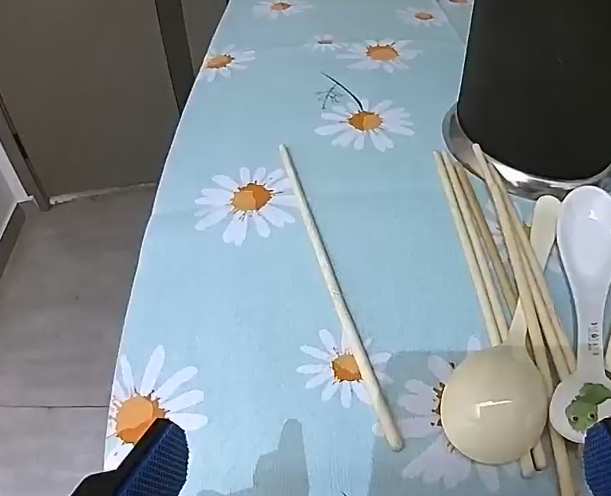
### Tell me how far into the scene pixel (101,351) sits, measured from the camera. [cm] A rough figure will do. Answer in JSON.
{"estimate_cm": 125}

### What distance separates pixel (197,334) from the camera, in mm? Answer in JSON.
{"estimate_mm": 214}

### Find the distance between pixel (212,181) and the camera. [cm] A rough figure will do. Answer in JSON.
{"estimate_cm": 28}

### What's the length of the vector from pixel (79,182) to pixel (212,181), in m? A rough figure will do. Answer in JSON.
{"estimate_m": 1.54}

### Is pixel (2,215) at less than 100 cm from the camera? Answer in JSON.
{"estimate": false}

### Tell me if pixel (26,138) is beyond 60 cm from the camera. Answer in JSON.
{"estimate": true}

